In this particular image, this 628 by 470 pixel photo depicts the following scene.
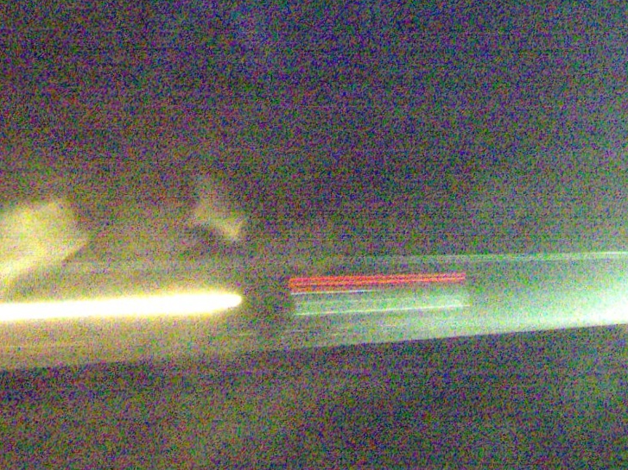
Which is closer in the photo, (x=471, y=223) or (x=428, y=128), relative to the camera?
(x=471, y=223)

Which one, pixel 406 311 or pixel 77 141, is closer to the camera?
pixel 406 311

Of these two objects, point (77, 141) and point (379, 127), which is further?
point (379, 127)

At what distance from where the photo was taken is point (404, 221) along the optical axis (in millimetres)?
37141

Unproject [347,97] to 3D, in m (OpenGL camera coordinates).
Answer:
(1.76, 6.65, -42.68)

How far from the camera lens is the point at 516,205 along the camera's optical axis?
4085cm

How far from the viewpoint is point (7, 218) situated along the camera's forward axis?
31928mm

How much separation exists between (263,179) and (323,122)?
6.28 m

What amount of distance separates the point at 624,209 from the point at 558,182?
3743 millimetres

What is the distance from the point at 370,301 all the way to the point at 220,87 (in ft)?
87.1

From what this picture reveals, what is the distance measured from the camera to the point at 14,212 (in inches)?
1277

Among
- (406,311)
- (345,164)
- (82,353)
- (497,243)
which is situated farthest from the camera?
(345,164)

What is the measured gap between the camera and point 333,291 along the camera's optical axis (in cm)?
1199

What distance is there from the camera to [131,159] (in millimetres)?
34061

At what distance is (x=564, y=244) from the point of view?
39.3 metres

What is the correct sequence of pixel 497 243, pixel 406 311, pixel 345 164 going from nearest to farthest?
1. pixel 406 311
2. pixel 497 243
3. pixel 345 164

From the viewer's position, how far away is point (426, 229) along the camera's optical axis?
37.0 meters

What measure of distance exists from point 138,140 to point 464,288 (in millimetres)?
23443

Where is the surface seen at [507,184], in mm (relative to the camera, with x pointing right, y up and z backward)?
(10064, 2553, -43239)

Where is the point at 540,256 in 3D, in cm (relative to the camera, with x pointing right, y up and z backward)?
(1015, -97, -3720)

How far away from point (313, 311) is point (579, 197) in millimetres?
34167

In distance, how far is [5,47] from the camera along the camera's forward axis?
35239 mm

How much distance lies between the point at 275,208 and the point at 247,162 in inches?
159
